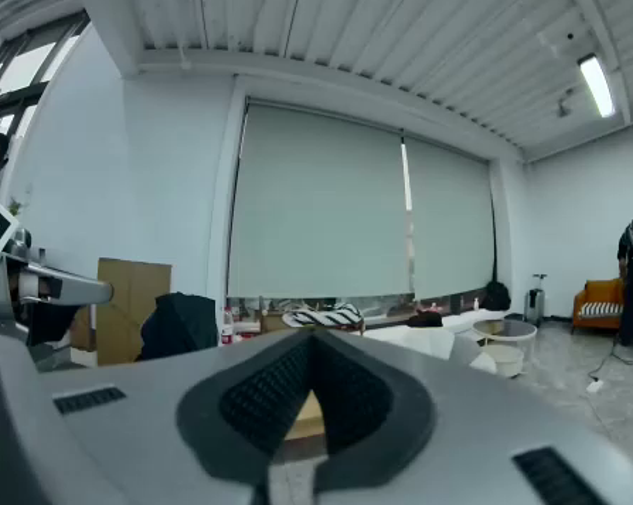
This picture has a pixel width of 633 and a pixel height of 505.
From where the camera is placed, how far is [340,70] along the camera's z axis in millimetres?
1636

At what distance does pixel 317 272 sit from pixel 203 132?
1.517 metres

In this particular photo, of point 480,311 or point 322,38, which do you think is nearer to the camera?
point 322,38

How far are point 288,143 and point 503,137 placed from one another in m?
3.352

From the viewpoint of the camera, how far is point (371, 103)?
6.001ft

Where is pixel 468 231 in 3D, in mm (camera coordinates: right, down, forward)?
(1979, -232, 2434)

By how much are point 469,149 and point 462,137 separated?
320mm

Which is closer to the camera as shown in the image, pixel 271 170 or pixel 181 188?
pixel 181 188

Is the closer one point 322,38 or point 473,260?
point 322,38

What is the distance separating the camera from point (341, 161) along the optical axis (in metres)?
1.932

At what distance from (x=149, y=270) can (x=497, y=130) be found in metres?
4.426

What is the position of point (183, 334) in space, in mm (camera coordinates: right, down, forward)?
(-689, 444, 996)

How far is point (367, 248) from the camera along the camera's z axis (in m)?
1.980

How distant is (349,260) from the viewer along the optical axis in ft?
6.316

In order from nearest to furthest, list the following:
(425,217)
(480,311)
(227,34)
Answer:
(227,34) → (425,217) → (480,311)

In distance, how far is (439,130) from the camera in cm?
215.3

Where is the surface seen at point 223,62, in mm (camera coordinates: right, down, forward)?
(-838, -1637, 1347)

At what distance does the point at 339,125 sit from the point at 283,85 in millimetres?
679

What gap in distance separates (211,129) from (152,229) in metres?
0.917

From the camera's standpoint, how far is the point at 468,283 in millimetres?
2425

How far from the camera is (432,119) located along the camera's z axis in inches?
77.95

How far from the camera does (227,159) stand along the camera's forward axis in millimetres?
1462

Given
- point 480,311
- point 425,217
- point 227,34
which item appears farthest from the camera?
point 480,311
